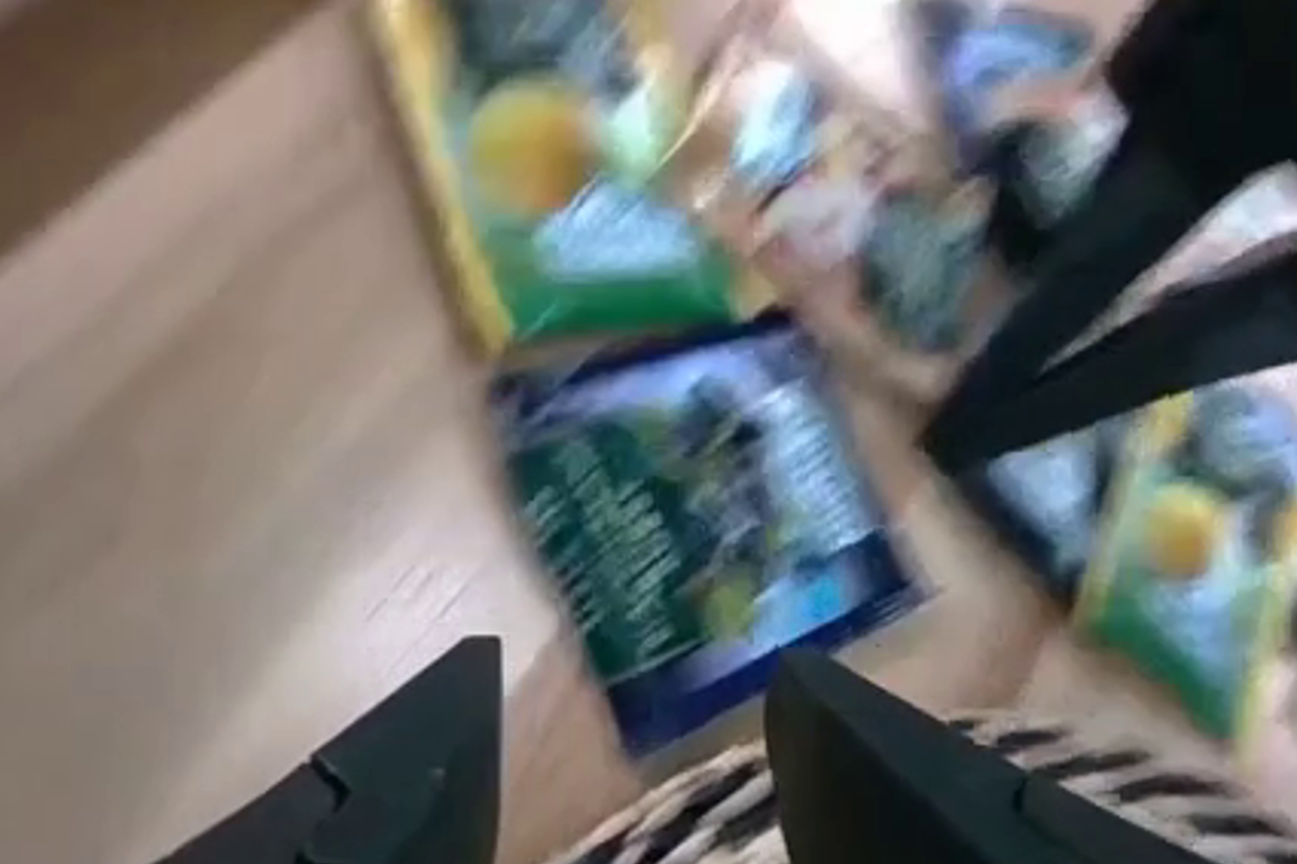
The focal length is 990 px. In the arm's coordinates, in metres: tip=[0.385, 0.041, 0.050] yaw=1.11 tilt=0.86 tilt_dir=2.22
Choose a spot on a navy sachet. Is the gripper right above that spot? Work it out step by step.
Navy sachet: at (709, 520)
Where the gripper would land: (500, 754)
Gap right in the image ≈ 0.035 m
Gap up in the image ≈ 0.041 m
Image right, in the arm's axes = (cos(yaw), sin(yaw)) = (cos(1.11), sin(1.11)) = (0.445, 0.896)
Image up, in the arm's axes = (-sin(yaw), cos(yaw)) = (-0.896, 0.445)
Move = gap right × image right + gap up × image up = 0.035 × (0.445, 0.896) + 0.041 × (-0.896, 0.445) = (-0.021, 0.050) m
New position = tip + move = (0.385, 0.041) + (-0.021, 0.050) = (0.364, 0.091) m
Distance to move = √((-0.021)² + 0.050²) = 0.054 m
Lined up (within 0.02 m)? 0.054 ≥ 0.02, so no
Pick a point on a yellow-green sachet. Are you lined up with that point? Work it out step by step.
Yellow-green sachet: at (556, 148)
Where the gripper would land: (500, 754)
Gap right in the image ≈ 0.003 m
Gap up in the image ≈ 0.105 m
Image right, in the arm's axes = (cos(yaw), sin(yaw)) = (cos(1.11), sin(1.11)) = (0.445, 0.896)
Image up, in the arm's axes = (-sin(yaw), cos(yaw)) = (-0.896, 0.445)
Move = gap right × image right + gap up × image up = 0.003 × (0.445, 0.896) + 0.105 × (-0.896, 0.445) = (-0.093, 0.049) m
New position = tip + move = (0.385, 0.041) + (-0.093, 0.049) = (0.292, 0.090) m
Distance to move = √((-0.093)² + 0.049²) = 0.105 m
Lined up (within 0.02 m)? 0.105 ≥ 0.02, so no
